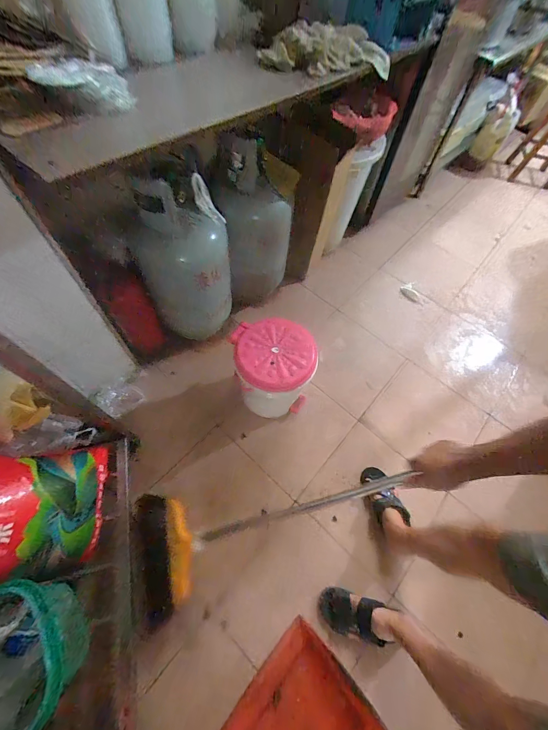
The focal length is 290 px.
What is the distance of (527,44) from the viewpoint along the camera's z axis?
1619mm

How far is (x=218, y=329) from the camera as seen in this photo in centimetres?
128.3

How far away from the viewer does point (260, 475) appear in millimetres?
1082

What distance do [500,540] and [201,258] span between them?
1.108m

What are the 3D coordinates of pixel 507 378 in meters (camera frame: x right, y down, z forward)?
(1.055, 0.063, 1.324)

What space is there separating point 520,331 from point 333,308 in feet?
3.184

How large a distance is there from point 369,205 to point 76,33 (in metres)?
1.390

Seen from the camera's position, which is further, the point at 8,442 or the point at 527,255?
the point at 527,255

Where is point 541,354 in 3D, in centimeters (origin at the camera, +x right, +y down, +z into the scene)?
(127.8, -4.9, 139.4)

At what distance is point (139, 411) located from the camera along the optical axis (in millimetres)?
1102

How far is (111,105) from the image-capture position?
63.2 cm

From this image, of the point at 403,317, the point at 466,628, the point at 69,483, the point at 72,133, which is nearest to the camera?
the point at 72,133

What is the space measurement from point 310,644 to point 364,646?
184mm

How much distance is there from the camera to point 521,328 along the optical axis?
59.62 inches

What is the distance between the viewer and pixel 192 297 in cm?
115.9

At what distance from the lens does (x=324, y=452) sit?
112.5 centimetres

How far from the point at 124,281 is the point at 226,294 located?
37.3cm

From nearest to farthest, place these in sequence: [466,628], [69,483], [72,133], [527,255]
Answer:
1. [72,133]
2. [69,483]
3. [466,628]
4. [527,255]

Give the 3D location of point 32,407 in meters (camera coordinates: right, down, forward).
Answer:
(-0.598, 0.105, 0.723)

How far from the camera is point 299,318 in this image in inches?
57.22

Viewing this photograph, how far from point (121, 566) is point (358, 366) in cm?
110.3

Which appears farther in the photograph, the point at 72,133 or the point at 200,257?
the point at 200,257

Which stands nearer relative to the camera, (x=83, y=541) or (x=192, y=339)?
(x=83, y=541)
